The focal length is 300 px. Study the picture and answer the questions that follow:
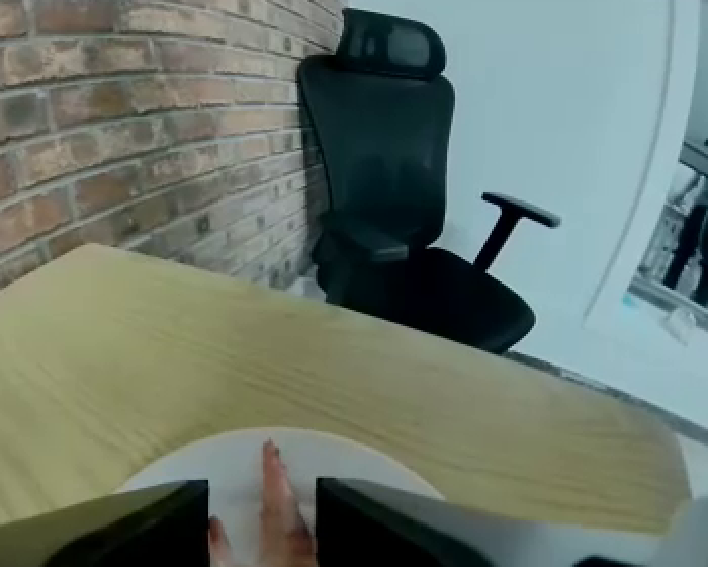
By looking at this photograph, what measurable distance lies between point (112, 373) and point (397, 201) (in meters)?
0.925

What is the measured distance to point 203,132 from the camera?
48.0cm

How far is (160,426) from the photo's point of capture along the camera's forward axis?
0.118 meters

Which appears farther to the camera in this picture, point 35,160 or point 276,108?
point 276,108

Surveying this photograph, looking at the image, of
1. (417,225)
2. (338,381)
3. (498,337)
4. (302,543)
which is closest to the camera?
(302,543)

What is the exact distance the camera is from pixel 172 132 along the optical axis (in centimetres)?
41.6

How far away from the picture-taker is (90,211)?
30.6 centimetres

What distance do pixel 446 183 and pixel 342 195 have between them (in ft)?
1.365

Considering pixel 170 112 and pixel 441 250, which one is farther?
pixel 441 250

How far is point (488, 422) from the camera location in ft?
0.501

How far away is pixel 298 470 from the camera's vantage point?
10.5 cm

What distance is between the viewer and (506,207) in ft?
2.939

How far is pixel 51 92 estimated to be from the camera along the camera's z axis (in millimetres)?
217

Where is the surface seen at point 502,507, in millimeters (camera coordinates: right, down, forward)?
(71, 93, 113)

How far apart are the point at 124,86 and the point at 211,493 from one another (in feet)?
1.610

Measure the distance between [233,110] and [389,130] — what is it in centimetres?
48.9

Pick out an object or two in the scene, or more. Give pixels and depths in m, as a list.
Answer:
- curled pink shrimp [263, 537]: 0.082 m

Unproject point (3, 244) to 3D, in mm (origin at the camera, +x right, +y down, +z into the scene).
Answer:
(-375, -64, 197)
